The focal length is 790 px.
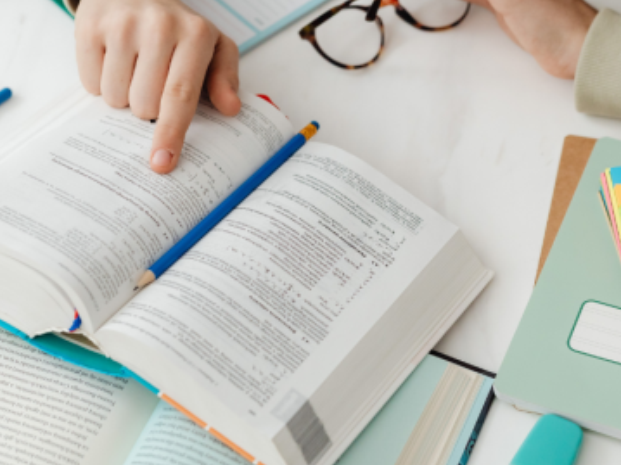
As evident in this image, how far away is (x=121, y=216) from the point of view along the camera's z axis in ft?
1.90

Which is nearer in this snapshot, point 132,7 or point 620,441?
point 620,441

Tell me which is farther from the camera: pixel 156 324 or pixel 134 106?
pixel 134 106

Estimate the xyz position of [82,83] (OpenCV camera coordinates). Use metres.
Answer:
(-0.21, -0.14, 0.73)

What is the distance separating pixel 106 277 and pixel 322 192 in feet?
0.57

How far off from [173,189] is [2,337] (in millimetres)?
164

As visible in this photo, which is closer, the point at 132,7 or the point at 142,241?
the point at 142,241

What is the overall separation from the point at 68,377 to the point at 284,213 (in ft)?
0.64

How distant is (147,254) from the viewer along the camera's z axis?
0.58 metres

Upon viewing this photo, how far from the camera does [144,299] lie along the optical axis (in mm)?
549

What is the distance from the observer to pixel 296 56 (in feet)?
2.57

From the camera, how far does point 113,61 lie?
2.20ft

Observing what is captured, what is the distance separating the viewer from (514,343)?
1.92ft

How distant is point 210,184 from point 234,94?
9cm

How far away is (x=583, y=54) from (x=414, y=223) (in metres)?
0.25

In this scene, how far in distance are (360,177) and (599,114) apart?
258 mm

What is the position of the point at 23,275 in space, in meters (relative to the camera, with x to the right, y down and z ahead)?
(-0.20, 0.03, 0.54)

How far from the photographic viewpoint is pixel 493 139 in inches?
28.5

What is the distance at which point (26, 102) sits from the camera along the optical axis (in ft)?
2.44

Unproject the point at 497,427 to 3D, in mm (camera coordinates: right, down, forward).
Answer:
(134, 139, 563)

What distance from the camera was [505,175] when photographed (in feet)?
2.29
